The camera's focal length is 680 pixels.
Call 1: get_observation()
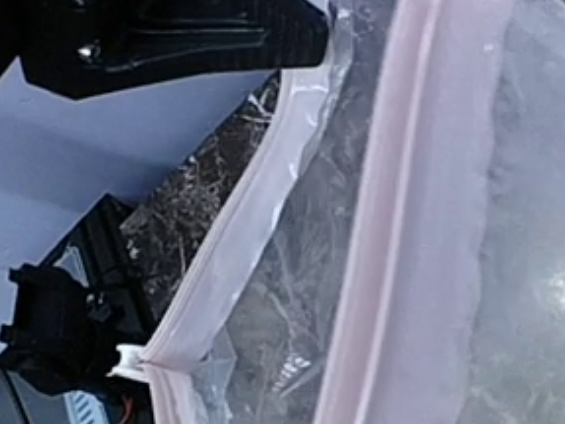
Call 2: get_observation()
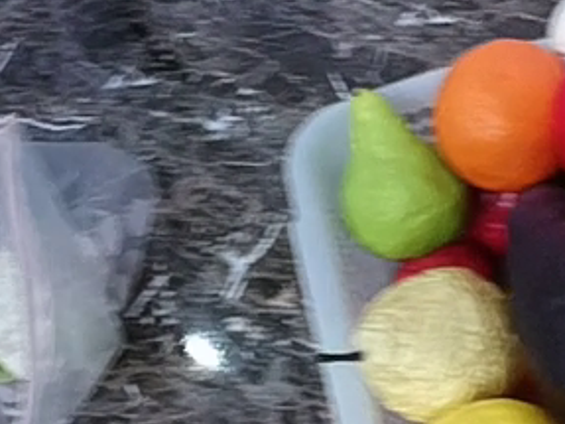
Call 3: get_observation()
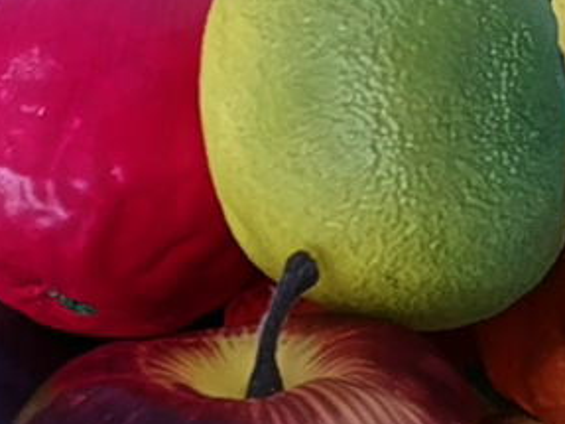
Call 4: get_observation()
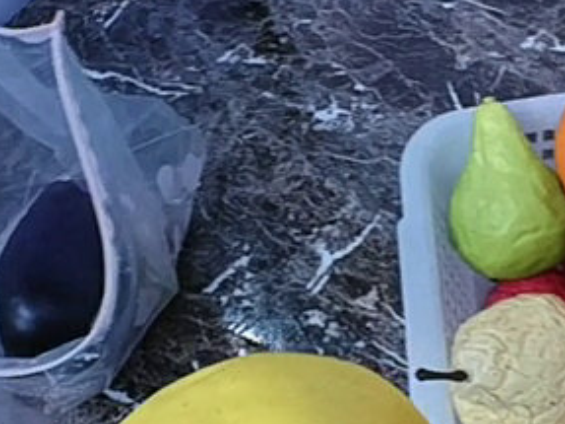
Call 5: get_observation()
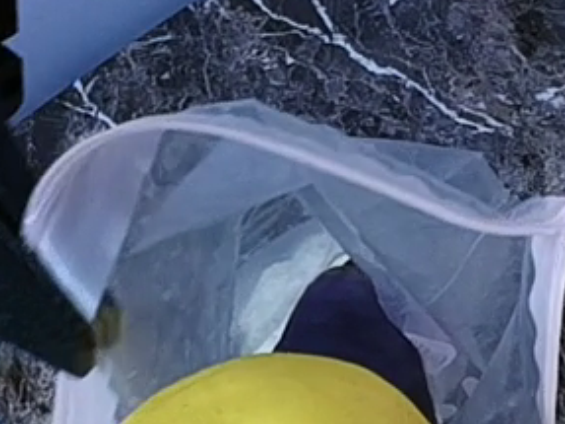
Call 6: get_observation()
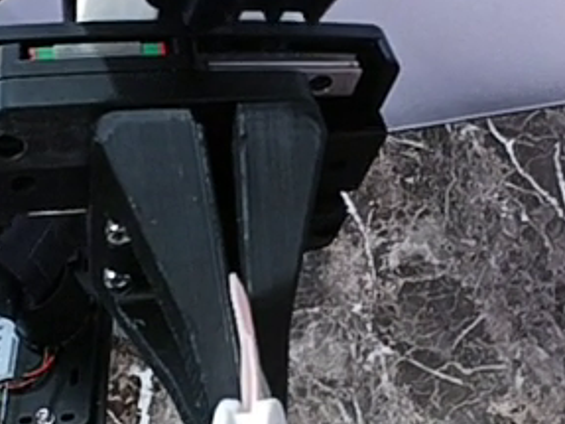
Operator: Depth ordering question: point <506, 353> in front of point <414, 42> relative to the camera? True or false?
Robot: true
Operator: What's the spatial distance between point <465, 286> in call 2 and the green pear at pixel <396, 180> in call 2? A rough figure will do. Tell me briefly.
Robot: 69 mm
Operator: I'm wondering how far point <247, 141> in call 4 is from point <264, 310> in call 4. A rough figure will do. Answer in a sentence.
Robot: They're about 141 mm apart.
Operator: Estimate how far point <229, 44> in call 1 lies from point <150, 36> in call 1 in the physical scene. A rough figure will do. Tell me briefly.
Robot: Close to 26 mm.
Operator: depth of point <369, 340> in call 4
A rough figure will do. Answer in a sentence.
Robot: Point <369, 340> in call 4 sits about 409 mm away.
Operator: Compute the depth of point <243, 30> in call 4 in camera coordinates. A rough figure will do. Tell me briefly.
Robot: Around 572 mm.
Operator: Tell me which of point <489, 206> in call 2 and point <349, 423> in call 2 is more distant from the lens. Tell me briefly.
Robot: Probably point <489, 206> in call 2.
